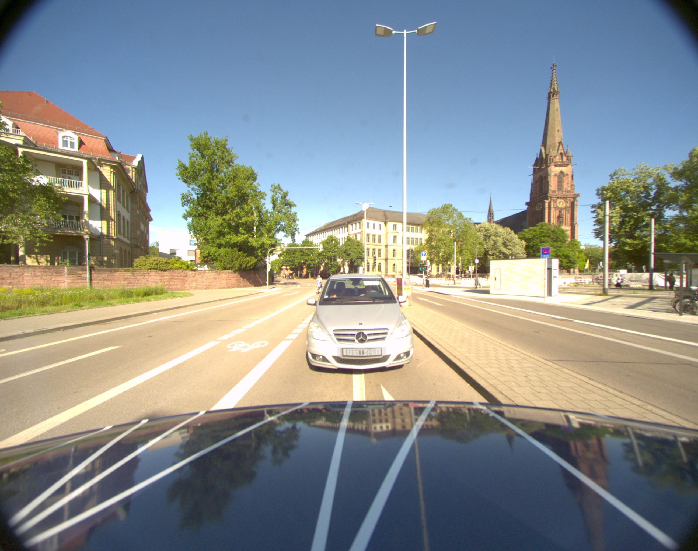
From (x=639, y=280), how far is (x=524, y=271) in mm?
36324

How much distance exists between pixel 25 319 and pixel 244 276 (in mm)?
23876

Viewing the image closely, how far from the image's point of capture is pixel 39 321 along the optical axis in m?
9.24

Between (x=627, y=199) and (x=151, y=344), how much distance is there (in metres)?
69.4

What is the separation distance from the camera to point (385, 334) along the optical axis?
370 cm

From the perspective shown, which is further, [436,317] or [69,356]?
[436,317]

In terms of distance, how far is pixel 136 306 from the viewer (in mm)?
13478

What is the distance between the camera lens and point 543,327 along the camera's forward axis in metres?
8.12

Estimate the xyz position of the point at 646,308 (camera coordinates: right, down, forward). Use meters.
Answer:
(14.94, 1.55, 12.35)

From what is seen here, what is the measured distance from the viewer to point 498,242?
6235 cm

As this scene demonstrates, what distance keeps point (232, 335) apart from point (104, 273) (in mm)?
22094

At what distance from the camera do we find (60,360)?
533 cm

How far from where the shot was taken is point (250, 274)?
34345 mm

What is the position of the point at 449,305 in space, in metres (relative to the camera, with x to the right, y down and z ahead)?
(5.51, 1.50, 13.68)

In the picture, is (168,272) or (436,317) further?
(168,272)

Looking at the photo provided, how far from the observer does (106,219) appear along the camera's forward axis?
2958cm

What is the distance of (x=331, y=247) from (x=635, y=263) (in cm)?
6624

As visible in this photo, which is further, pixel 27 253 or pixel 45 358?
pixel 27 253

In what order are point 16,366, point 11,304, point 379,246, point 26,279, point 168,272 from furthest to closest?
point 379,246 > point 168,272 > point 26,279 > point 11,304 > point 16,366

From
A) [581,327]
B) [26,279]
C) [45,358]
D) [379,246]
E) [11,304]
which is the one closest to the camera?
[45,358]

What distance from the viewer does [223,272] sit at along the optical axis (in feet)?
97.1

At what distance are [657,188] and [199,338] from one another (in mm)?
66256

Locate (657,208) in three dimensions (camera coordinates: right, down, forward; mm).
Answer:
(50504, -11523, 40326)
